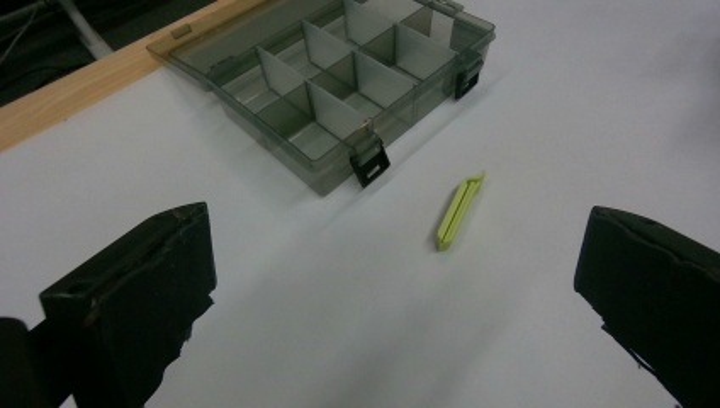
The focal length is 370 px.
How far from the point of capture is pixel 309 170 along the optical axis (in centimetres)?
23.2

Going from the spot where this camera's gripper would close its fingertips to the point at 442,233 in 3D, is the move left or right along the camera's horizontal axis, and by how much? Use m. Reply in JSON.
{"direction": "right", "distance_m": 0.041}

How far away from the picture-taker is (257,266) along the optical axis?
0.23 meters

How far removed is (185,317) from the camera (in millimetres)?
75

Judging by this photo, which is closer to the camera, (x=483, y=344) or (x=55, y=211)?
(x=483, y=344)

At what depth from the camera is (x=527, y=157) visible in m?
0.27

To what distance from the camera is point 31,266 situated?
240 mm

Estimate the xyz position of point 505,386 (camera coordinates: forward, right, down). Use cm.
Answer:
(19.5, 7.7, 9.7)

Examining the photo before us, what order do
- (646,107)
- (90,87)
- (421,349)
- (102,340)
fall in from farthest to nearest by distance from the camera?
1. (90,87)
2. (646,107)
3. (421,349)
4. (102,340)

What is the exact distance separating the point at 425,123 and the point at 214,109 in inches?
7.00

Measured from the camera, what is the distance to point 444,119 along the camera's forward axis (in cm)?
29.6

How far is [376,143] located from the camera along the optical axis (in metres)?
0.25

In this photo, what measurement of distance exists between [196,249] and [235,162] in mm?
217

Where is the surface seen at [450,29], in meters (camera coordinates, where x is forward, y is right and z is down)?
(0.323, 0.080, -0.154)

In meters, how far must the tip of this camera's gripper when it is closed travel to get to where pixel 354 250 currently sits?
0.13

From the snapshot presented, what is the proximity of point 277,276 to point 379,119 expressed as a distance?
0.12m

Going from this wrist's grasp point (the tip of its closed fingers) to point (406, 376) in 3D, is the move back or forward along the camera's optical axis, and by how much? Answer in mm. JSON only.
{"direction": "forward", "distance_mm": 86}

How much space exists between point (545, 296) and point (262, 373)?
0.17m

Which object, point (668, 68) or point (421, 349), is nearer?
point (421, 349)

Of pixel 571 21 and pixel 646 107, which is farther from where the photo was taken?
pixel 571 21

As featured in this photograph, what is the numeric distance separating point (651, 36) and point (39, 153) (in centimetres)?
54.3

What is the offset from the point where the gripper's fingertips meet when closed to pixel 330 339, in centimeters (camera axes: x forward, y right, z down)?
(9.7, -2.7, 7.0)

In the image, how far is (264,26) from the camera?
14.23 inches

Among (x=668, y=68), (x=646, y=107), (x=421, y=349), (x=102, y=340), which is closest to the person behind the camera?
(x=102, y=340)

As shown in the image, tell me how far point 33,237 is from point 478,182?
1.006 ft

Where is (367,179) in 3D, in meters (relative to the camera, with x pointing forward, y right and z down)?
(0.257, 0.005, -0.017)

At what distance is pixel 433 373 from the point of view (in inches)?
7.87
